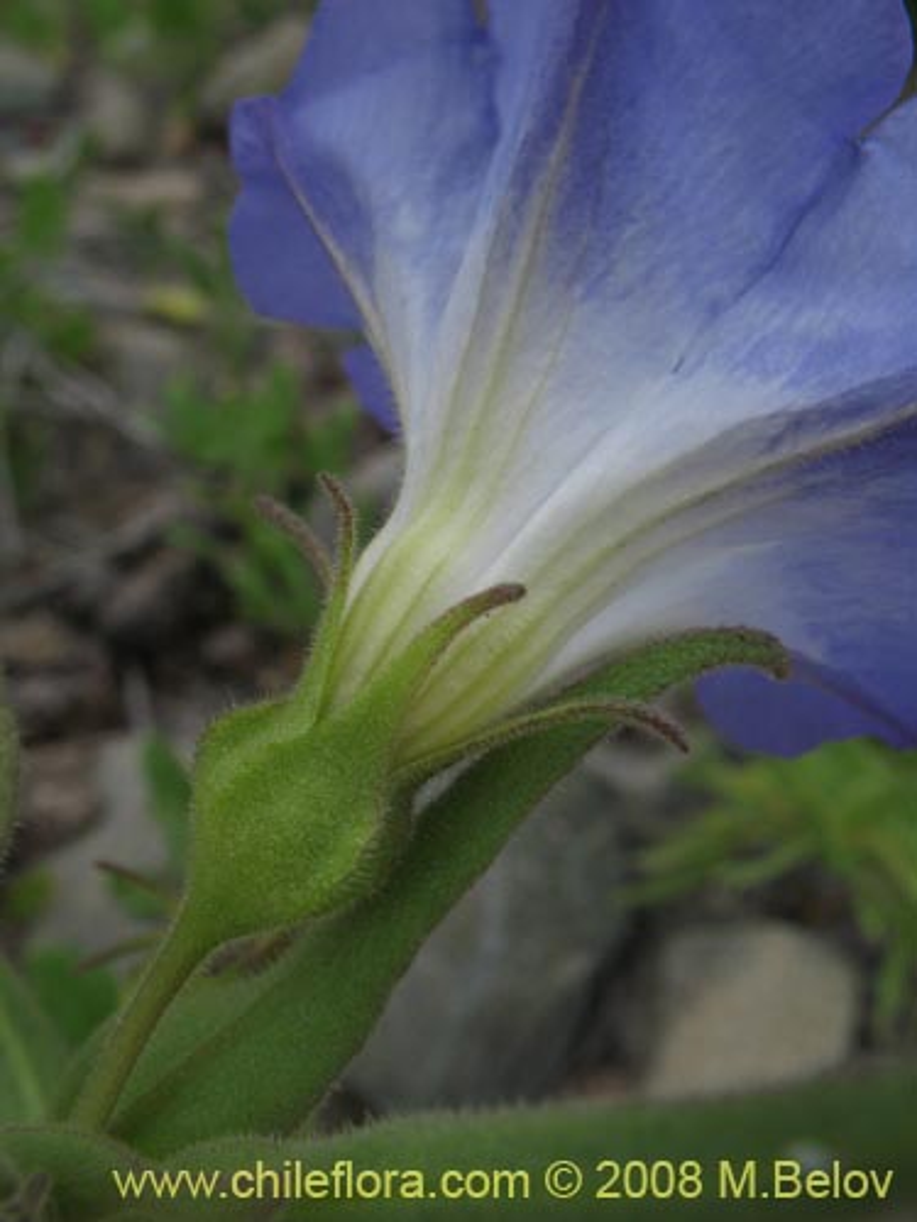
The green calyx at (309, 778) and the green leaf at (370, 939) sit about 12 millimeters from each other.
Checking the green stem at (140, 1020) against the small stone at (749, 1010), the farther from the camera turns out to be the small stone.
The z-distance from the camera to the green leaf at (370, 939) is 161 millimeters.
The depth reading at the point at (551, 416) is 167 millimeters.
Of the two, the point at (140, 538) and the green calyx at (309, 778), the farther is the point at (140, 538).
